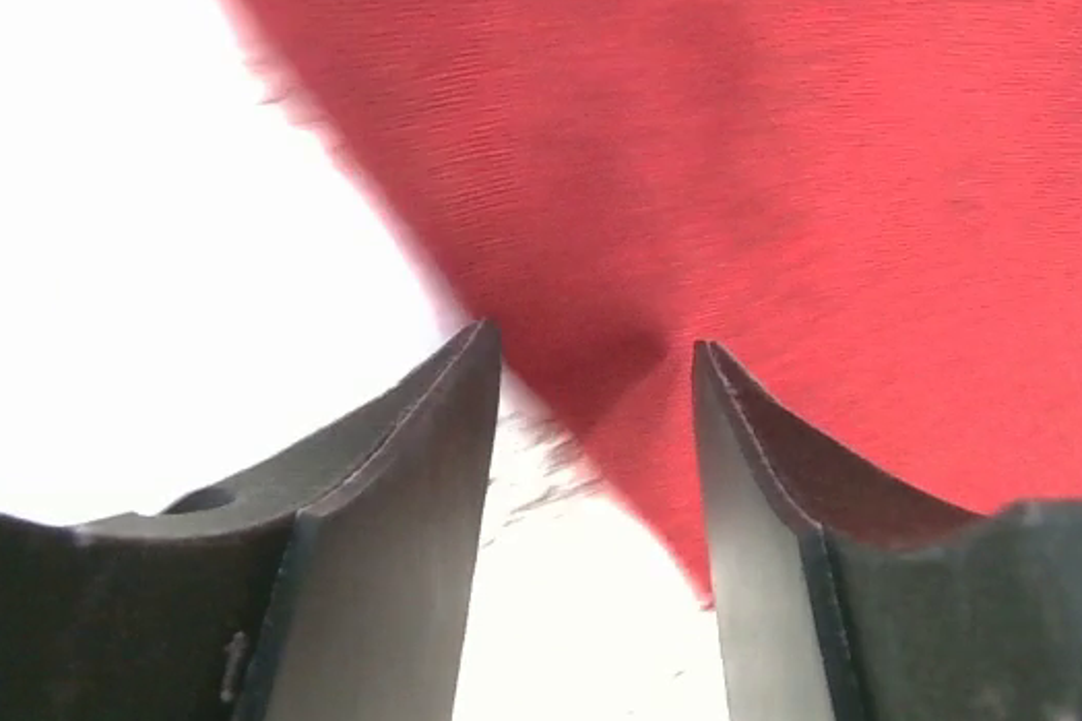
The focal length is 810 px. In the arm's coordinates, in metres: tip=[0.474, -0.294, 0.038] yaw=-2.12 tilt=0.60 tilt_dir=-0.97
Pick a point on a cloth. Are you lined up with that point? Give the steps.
Cloth: at (849, 65)
Where the gripper would land, going straight down: (579, 340)
Offset right in the picture ≈ 0.052 m
Offset up in the picture ≈ 0.051 m
Picture right, in the arm's axes = (cos(yaw), sin(yaw)) = (cos(-2.12), sin(-2.12)) = (-0.522, -0.853)
Picture up, in the arm's axes = (-sin(yaw), cos(yaw)) = (0.853, -0.522)
Move = offset right × picture right + offset up × picture up = 0.052 × (-0.522, -0.853) + 0.051 × (0.853, -0.522) = (0.016, -0.071) m
New position = tip + move = (0.474, -0.294) + (0.016, -0.071) = (0.490, -0.365) m
Length of the move = √(0.016² + (-0.071)²) = 0.073 m
Lined up (within 0.02 m)? 0.073 ≥ 0.02, so no
